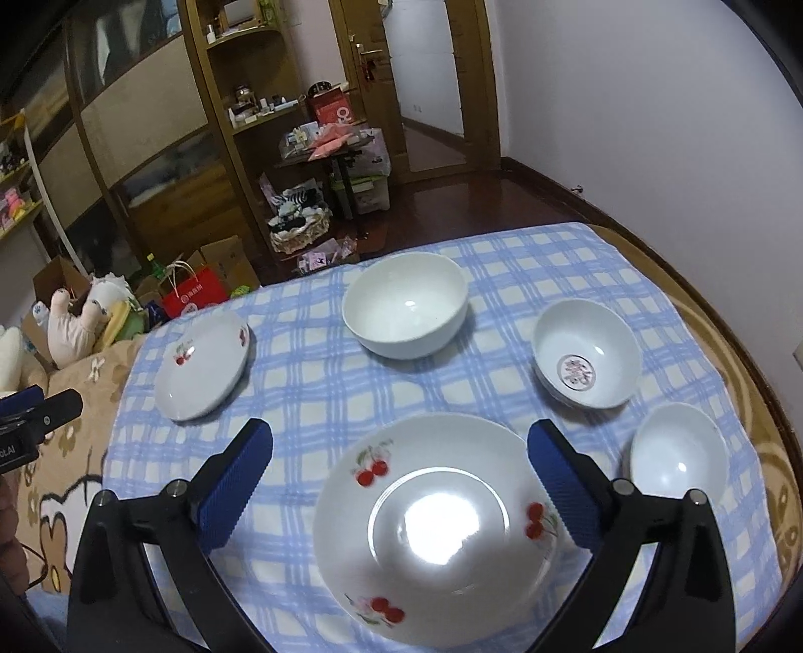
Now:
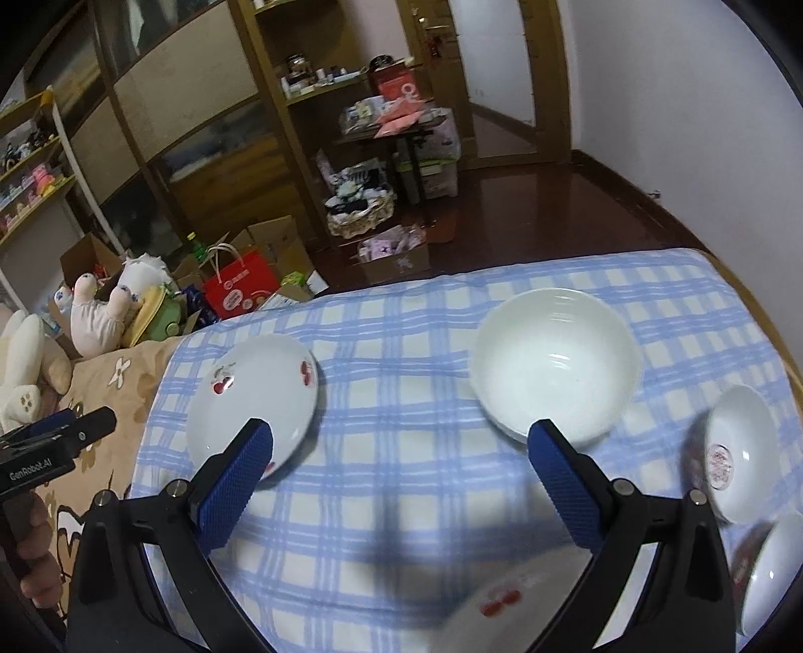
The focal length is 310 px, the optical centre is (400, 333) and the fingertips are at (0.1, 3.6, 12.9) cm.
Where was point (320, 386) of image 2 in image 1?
[251, 344]
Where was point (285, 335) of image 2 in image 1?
[229, 314]
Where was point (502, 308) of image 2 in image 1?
[370, 271]
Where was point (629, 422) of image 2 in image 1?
[479, 342]
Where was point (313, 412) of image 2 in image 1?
[245, 361]
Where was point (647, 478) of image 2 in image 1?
[497, 381]
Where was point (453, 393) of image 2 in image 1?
[340, 335]
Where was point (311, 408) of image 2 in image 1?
[244, 358]
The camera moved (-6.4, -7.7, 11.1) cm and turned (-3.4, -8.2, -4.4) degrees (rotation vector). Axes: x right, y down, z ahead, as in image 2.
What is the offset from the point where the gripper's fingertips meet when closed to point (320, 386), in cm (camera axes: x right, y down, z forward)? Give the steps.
Same point in image 1: (251, 344)
Lens distortion: small
Corrected for the turn = (251, 344) rotated by (3.4, 8.2, 4.4) degrees = (303, 316)
Parallax in y = 316 - 386 = -70 px
Pixels from centre = 316 - 333 = -17 px
Depth = (focal length * move down - pixels from centre * move ahead) / parallax = (310 * (-7.7) - (-17) * 11.1) / (-70) = (-2387 - (-188.7)) / (-70) = -2198.3 / (-70) = 31.4 cm
Right of the camera ≈ -8.4 cm
Down from the camera ≈ 5.6 cm
Offset = (right, down, depth) - fingertips = (-8.4, 5.6, 31.4) - (0.1, 3.6, 12.9) = (-8.5, 2.0, 18.5) cm
Between the fingers? no
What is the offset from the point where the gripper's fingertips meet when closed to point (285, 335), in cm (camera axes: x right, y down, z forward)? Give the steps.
Same point in image 1: (229, 314)
Lens distortion: too large to triangulate
Depth ≈ 35.4 cm
Right of the camera ≈ -13.8 cm
Down from the camera ≈ 0.3 cm
Offset = (right, down, depth) - fingertips = (-13.8, 0.3, 35.4) - (0.1, 3.6, 12.9) = (-13.9, -3.3, 22.5) cm
Between the fingers? no
